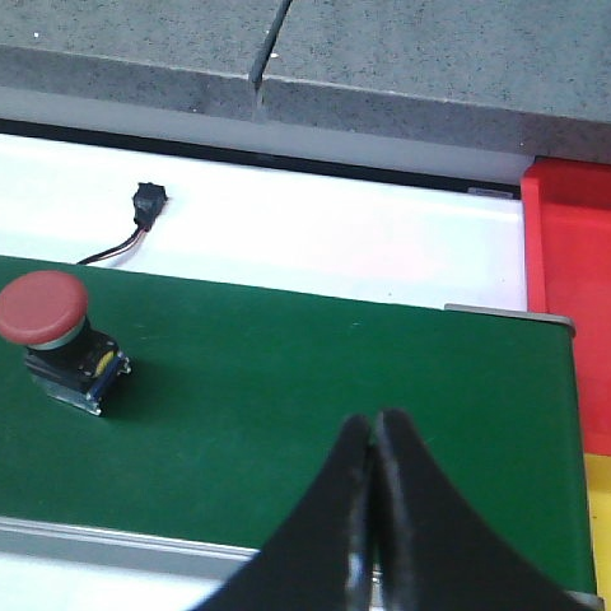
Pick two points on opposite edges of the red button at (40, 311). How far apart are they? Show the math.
Actual size ≈ 3.4 cm
Edges: (40, 271), (40, 343)
Apparent size = 343 - 271 = 72 px
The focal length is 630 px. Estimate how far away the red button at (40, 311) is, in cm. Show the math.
Distance = focal length · actual size / apparent size = 630 · 3.4 / 72 = 29.8 cm
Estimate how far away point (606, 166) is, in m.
0.490
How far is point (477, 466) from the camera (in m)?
0.319
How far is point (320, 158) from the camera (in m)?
0.536
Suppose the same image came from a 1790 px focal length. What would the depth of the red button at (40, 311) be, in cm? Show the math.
Distance = focal length · actual size / apparent size = 1790 · 3.4 / 72 = 84.5 cm
